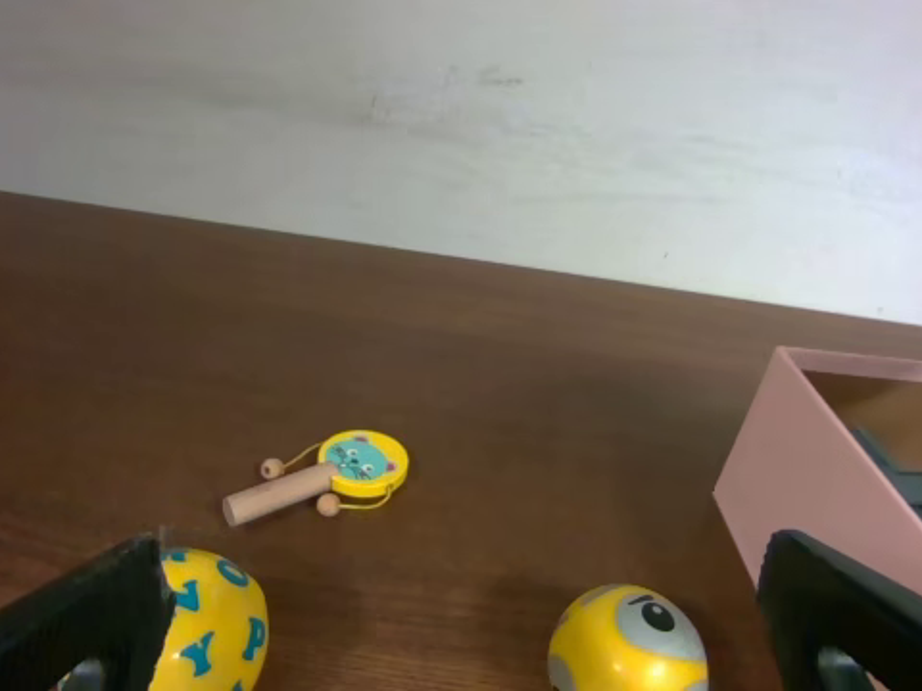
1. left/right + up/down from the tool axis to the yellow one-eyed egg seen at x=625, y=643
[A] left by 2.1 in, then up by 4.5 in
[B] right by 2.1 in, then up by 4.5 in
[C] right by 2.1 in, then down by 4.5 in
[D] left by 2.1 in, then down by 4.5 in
C
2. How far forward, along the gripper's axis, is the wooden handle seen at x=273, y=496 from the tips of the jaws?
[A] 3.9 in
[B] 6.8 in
B
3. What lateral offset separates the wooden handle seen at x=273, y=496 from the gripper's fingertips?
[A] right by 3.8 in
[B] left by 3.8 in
B
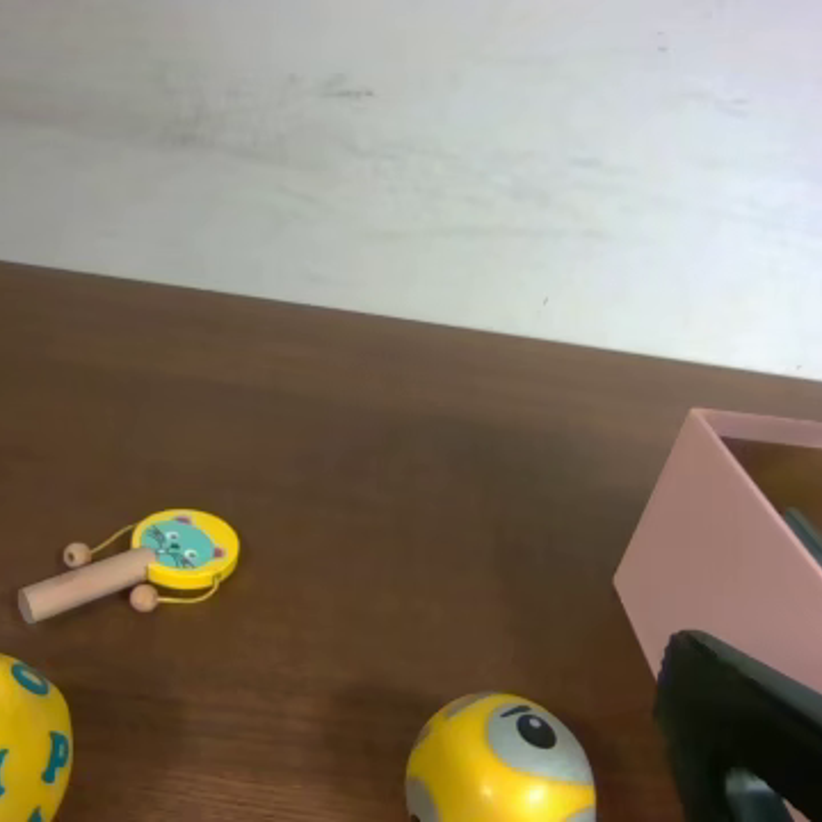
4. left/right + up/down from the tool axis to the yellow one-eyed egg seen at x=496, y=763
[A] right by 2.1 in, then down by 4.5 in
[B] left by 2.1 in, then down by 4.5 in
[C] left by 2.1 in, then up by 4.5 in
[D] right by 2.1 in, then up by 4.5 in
A
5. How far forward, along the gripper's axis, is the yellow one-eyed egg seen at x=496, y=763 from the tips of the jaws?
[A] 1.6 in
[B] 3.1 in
B
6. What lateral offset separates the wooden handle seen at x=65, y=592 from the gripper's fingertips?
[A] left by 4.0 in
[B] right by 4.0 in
A
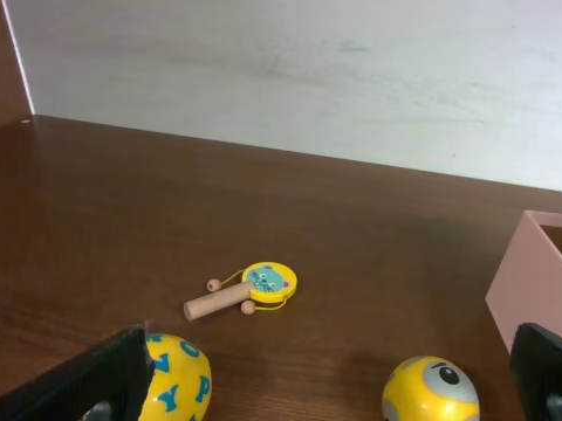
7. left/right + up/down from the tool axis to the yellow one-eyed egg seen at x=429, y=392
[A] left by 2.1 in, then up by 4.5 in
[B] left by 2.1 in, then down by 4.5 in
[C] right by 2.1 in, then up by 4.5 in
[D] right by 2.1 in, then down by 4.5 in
D
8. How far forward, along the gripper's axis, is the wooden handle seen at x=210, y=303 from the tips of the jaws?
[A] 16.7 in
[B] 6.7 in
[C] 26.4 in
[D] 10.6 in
B
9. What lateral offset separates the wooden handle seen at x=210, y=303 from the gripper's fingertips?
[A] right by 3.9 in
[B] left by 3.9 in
B
